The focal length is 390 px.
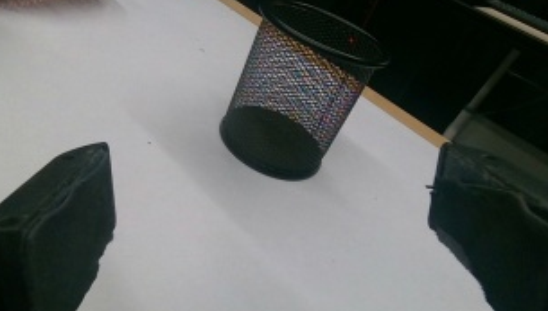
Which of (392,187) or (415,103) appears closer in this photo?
(392,187)

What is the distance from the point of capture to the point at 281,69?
9.21 inches

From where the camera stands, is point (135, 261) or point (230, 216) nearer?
point (135, 261)

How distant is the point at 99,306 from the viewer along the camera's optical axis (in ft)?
0.510

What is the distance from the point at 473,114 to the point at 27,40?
1.625 meters

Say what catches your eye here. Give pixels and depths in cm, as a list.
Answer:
- cup (300,92): 23.7 cm

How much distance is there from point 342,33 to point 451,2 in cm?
88.1

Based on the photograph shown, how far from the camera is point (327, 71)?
22.7cm

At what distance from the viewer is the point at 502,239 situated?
0.075 metres

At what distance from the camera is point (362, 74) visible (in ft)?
0.773

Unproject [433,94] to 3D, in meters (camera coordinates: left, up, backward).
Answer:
(-0.663, 0.257, -1.679)

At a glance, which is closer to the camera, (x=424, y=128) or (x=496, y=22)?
(x=424, y=128)

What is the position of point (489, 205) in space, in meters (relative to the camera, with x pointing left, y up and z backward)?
(-0.040, -0.009, -0.077)

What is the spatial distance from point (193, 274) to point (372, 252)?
118 millimetres

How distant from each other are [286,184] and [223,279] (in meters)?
0.095

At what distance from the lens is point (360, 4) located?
1963 millimetres

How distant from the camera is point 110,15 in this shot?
1.228 ft

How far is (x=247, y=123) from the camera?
263 mm
